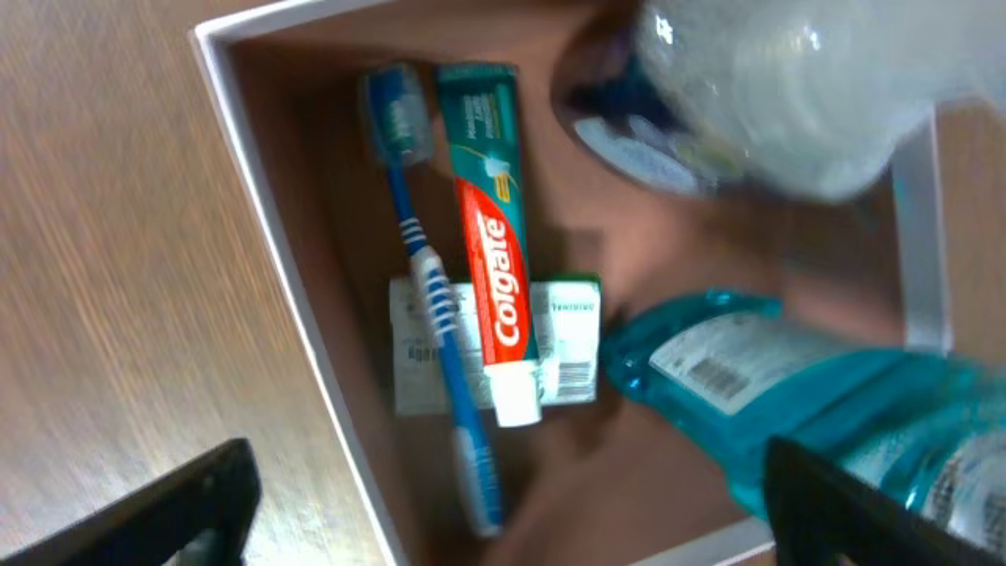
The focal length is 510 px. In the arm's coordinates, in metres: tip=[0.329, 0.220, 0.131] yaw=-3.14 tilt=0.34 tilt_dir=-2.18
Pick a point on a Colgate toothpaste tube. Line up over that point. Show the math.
Colgate toothpaste tube: at (477, 85)
Spot straight below the gripper: (444, 326)
Gap right in the image ≈ 0.013 m
Gap up in the image ≈ 0.094 m
Image right, in the arm's axes = (cos(yaw), sin(yaw)) = (cos(-3.14), sin(-3.14)) = (-1.000, -0.002)
Image up, in the arm's axes = (-sin(yaw), cos(yaw)) = (0.002, -1.000)
Move = gap right × image right + gap up × image up = 0.013 × (-1.000, -0.002) + 0.094 × (0.002, -1.000) = (-0.013, -0.094) m
Goal = tip + move = (0.329, 0.220) + (-0.013, -0.094) = (0.316, 0.126) m
Length of the move = √((-0.013)² + (-0.094)²) = 0.095 m
Lined up before the move (within 0.02 m)? 0.095 ≥ 0.02, so no
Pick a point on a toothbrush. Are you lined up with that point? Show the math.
Toothbrush: at (393, 93)
Spot straight below the gripper: (444, 326)
Gap right in the image ≈ -0.018 m
Gap up in the image ≈ 0.092 m
Image right, in the arm's axes = (cos(yaw), sin(yaw)) = (cos(-3.14), sin(-3.14)) = (-1.000, -0.002)
Image up, in the arm's axes = (-sin(yaw), cos(yaw)) = (0.002, -1.000)
Move = gap right × image right + gap up × image up = -0.018 × (-1.000, -0.002) + 0.092 × (0.002, -1.000) = (0.018, -0.092) m
Goal = tip + move = (0.329, 0.220) + (0.018, -0.092) = (0.347, 0.128) m
Length of the move = √(0.018² + (-0.092)²) = 0.094 m
Lined up (within 0.02 m)? 0.094 ≥ 0.02, so no
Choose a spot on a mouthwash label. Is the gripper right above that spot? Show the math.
Mouthwash label: at (742, 351)
Spot straight below the gripper: (444, 326)
Gap right in the image ≈ 0.098 m
Gap up in the image ≈ -0.001 m
Image right, in the arm's axes = (cos(yaw), sin(yaw)) = (cos(-3.14), sin(-3.14)) = (-1.000, -0.002)
Image up, in the arm's axes = (-sin(yaw), cos(yaw)) = (0.002, -1.000)
Move = gap right × image right + gap up × image up = 0.098 × (-1.000, -0.002) + (-0.001) × (0.002, -1.000) = (-0.098, 0.001) m
Goal = tip + move = (0.329, 0.220) + (-0.098, 0.001) = (0.231, 0.221) m
Length of the move = √((-0.098)² + 0.001²) = 0.098 m
Lined up (within 0.02 m)? 0.098 ≥ 0.02, so no
